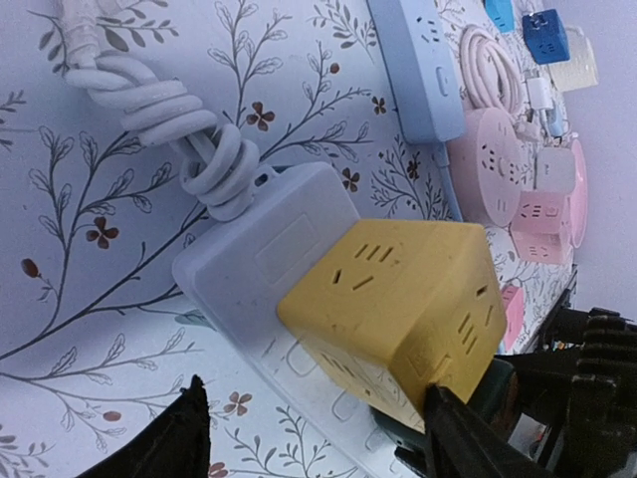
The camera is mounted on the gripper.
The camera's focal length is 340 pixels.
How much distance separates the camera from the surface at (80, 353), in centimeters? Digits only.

10.8

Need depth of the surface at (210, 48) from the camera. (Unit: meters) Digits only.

0.133

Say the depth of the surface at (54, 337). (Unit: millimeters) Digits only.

102

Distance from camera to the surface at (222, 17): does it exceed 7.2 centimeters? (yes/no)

Yes.

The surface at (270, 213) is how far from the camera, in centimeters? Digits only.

11.9

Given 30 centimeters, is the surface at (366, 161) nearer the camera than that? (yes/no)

Yes.

